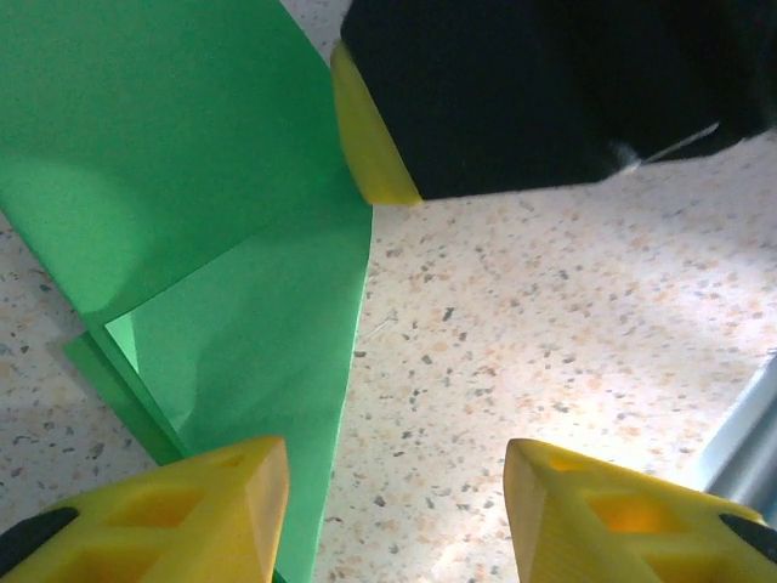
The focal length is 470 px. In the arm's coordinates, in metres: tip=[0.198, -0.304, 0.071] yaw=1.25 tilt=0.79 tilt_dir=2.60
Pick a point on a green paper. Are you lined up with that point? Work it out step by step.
Green paper: pixel (171, 145)
Where the gripper would land if lowered straight down: (355, 452)
Error right in the image ~ -0.065 m
Error up in the image ~ 0.094 m
Image right, in the arm's axes = (cos(yaw), sin(yaw)) = (cos(1.25), sin(1.25)) = (0.315, 0.949)
Image up, in the arm's axes = (-sin(yaw), cos(yaw)) = (-0.949, 0.315)
Move = error right * image right + error up * image up = -0.065 * (0.315, 0.949) + 0.094 * (-0.949, 0.315) = (-0.110, -0.032) m
New position = tip + move = (0.198, -0.304) + (-0.110, -0.032) = (0.088, -0.336) m
Length of the move = sqrt((-0.110)**2 + (-0.032)**2) = 0.115 m
Lined up (within 0.02 m)? 0.115 >= 0.02, so no
